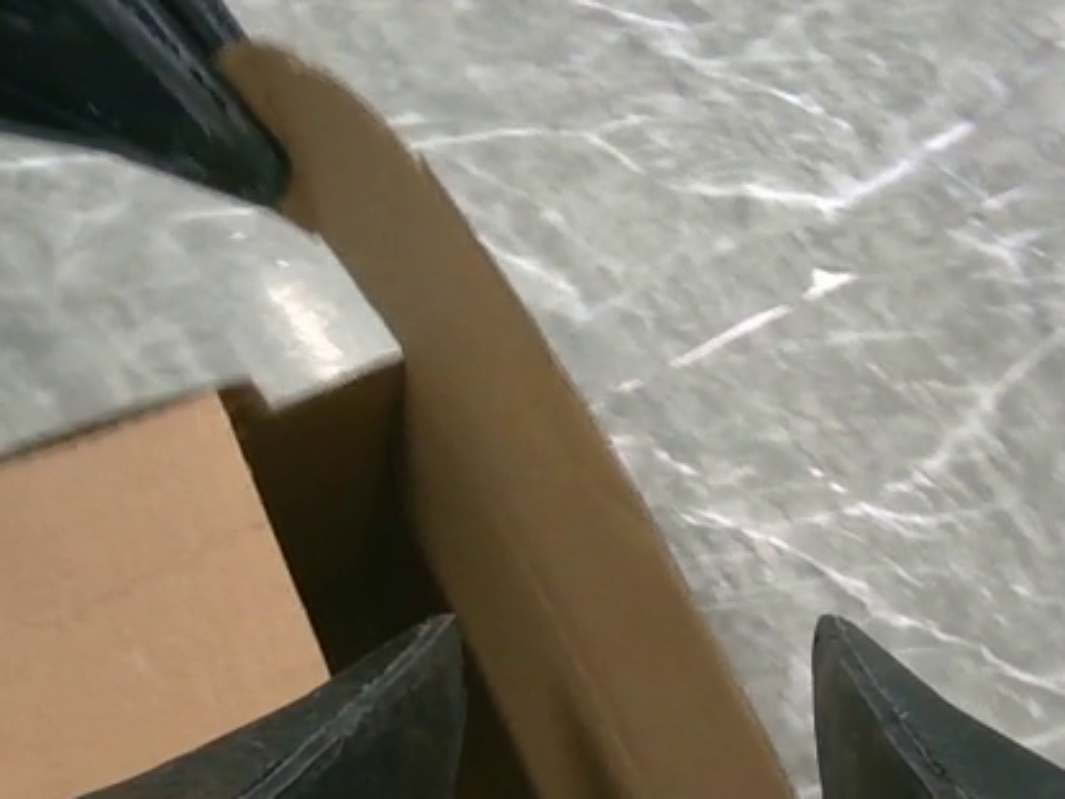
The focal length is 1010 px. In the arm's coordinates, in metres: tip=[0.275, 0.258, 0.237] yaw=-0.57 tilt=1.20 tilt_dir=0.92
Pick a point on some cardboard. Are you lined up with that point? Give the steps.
Cardboard: pixel (119, 533)
Where the gripper would land if lowered vertically: (529, 759)
Gap right in the picture ≈ -0.086 m
Gap up in the picture ≈ 0.022 m
Picture right, in the arm's axes = (cos(yaw), sin(yaw)) = (cos(-0.57), sin(-0.57)) = (0.842, -0.540)
Picture up, in the arm's axes = (-sin(yaw), cos(yaw)) = (0.540, 0.842)
Move = gap right · picture right + gap up · picture up = -0.086 · (0.842, -0.540) + 0.022 · (0.540, 0.842) = (-0.061, 0.065) m
Goal = tip + move = (0.275, 0.258) + (-0.061, 0.065) = (0.214, 0.323) m
Distance to move = √((-0.061)² + 0.065²) = 0.089 m
Lined up (within 0.02 m)? 0.089 ≥ 0.02, so no
